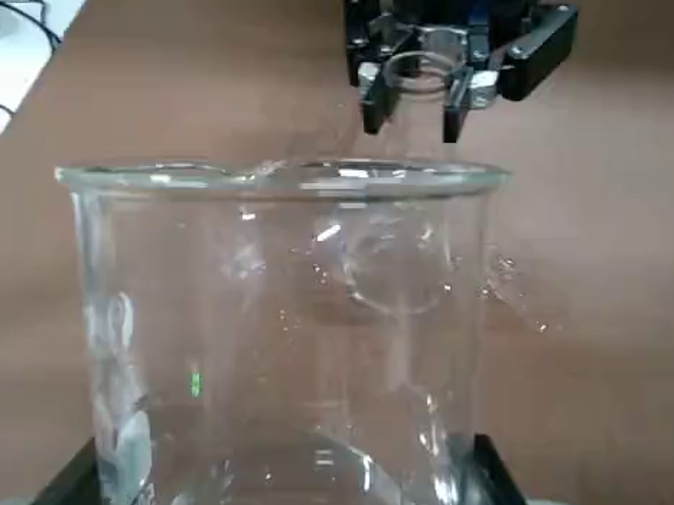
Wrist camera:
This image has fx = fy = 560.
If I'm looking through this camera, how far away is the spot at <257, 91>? 614 mm.
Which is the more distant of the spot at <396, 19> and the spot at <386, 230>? The spot at <396, 19>.
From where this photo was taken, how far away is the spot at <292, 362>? 196 mm.
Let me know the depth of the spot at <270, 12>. 732 mm.
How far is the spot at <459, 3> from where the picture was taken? 345 mm.
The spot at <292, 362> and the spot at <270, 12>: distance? 646 mm.
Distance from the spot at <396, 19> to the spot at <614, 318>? 279 mm.
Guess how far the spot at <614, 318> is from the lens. 438 mm.
